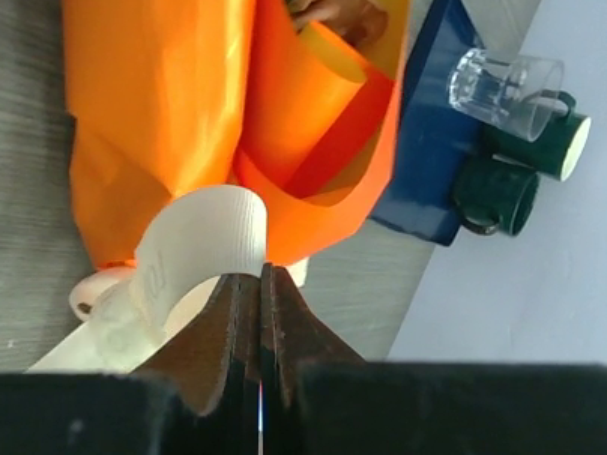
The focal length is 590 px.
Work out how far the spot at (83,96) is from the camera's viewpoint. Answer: 20.2 centimetres.
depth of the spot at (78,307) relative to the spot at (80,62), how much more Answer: 8.1 centimetres.
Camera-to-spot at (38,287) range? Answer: 26.5 centimetres.
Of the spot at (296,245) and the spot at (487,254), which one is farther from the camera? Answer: The spot at (487,254).
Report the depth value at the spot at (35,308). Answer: 26.8 centimetres.
